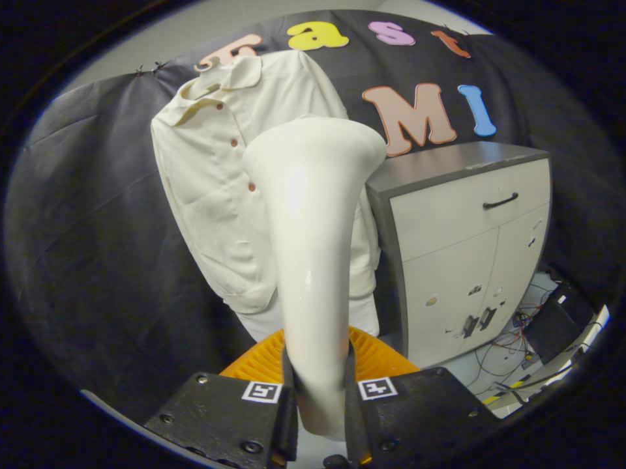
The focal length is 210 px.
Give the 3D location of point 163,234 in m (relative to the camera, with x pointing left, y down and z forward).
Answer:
(0.420, -0.006, 0.493)

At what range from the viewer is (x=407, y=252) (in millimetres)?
357

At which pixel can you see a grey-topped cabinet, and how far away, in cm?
(473, 241), 34.7 cm

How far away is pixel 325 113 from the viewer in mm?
302

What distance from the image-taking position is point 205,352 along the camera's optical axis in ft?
1.683

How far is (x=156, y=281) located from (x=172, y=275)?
0.180 ft

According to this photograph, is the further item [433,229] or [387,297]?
[387,297]

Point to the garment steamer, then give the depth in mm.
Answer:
(312, 261), 95 mm

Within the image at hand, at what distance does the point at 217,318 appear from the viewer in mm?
573

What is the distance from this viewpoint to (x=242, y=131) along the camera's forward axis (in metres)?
0.317

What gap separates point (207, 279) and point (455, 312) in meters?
0.661

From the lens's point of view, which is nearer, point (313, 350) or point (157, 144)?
point (313, 350)

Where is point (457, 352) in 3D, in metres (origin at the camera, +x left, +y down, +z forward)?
(-0.585, 0.547, 0.585)

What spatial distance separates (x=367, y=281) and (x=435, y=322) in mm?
300

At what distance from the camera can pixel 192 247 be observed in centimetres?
42.7

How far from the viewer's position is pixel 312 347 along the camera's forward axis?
8.9 centimetres

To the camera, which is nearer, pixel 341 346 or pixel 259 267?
pixel 341 346

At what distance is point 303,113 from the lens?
29.8 centimetres

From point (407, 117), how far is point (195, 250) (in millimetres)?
795
